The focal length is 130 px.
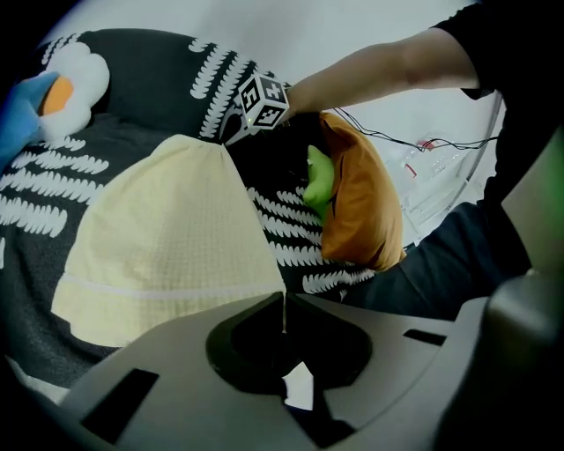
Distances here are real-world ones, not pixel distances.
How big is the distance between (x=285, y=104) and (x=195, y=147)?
21.2 cm

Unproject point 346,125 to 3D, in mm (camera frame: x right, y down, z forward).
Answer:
(195, -303, 319)

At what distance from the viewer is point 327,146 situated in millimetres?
416

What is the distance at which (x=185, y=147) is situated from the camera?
22.7 centimetres

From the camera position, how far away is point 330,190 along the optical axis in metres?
0.347

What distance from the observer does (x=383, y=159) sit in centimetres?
74.0

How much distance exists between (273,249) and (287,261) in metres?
0.036

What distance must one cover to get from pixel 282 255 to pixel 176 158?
0.896ft

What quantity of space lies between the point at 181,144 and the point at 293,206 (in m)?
0.320

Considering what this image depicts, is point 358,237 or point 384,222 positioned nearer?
point 358,237

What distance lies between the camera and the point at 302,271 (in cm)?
25.5

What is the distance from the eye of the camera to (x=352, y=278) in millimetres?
325

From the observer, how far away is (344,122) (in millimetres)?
331

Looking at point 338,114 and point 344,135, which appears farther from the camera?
point 338,114

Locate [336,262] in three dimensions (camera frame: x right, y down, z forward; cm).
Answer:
(13.7, 9.1, 31.4)

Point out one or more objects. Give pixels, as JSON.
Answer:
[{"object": "shorts", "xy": [176, 238]}]

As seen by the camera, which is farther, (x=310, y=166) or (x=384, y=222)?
(x=310, y=166)

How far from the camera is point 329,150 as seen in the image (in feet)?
1.361
